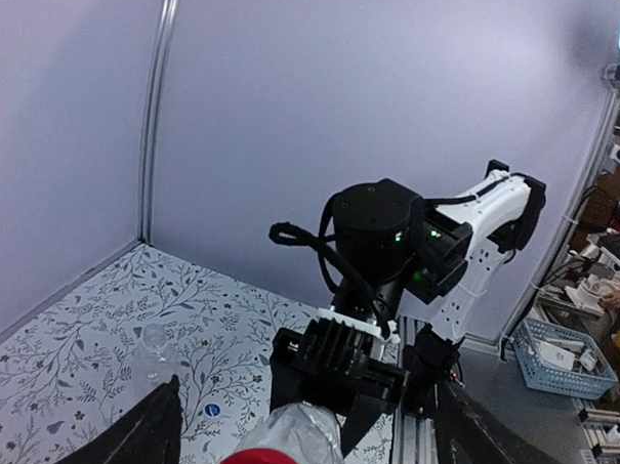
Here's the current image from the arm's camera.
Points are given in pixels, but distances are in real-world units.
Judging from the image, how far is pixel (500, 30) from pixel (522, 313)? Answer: About 66.6 centimeters
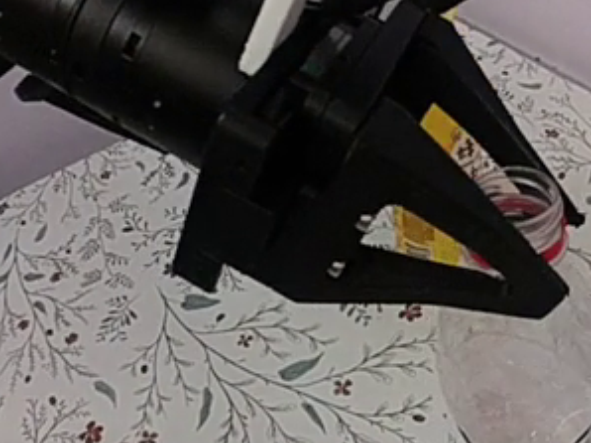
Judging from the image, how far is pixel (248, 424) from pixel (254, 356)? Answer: About 5.7 centimeters
